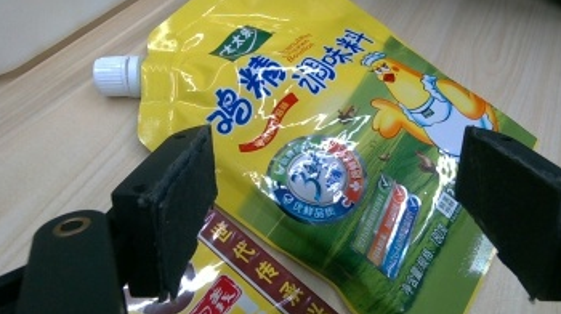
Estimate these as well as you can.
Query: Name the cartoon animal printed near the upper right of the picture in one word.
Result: Chicken
Query: the white cap @ (114,76), width
Report lengths in millimetres. No need to be exact.
Result: 22 mm
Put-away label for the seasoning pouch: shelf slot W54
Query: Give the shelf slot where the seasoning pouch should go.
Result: Slot W54
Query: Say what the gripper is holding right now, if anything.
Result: Nothing
Query: What depth would a depth sensor at the camera report for the white cap @ (114,76)? Report lengths in millimetres. No need to be exact.
Result: 167 mm
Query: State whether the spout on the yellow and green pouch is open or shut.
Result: The spout is shut with its cap on.
